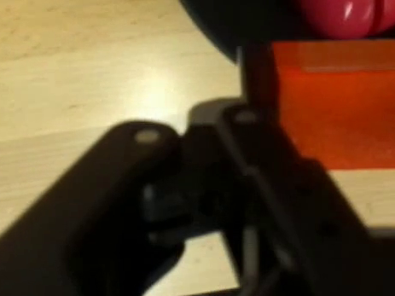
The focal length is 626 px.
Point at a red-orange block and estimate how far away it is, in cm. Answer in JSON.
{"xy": [356, 125], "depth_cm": 15.0}
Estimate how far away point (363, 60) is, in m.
0.152
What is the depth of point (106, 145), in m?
0.113
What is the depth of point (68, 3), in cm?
27.6
